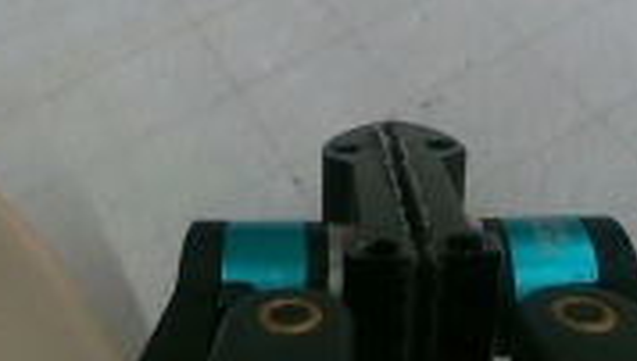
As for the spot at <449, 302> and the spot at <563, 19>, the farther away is the spot at <563, 19>.
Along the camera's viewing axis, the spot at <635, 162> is 12.1 cm out.
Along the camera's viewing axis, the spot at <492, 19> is 14.1 cm out.
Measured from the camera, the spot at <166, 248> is 12.4 cm away.
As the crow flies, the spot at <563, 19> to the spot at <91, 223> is 8.9 cm.
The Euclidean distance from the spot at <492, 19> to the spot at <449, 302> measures 8.1 cm.
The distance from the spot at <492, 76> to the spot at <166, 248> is 6.2 cm.
